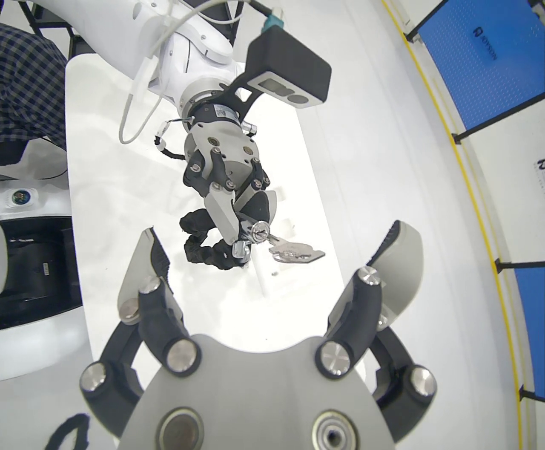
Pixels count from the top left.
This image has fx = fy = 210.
How far are pixel <347, 260> and pixel <475, 166> from each other?
A. 137cm
B. 257cm
B

Which has the larger depth value, pixel <347, 260> or pixel <475, 166>?
A. pixel <475, 166>
B. pixel <347, 260>
A

From this vantage point, how far off is pixel <430, 34>?
A. 259cm
B. 114cm
C. 76cm
D. 172cm
A

How far is pixel <422, 98> from where the picture was taken?
A. 233cm
B. 469cm
A

distance camera pixel <136, 220>
A. 43cm
B. 93cm
A

I wonder if pixel <150, 205> is further away from the camera than pixel <175, 329>.
A. No
B. Yes
B

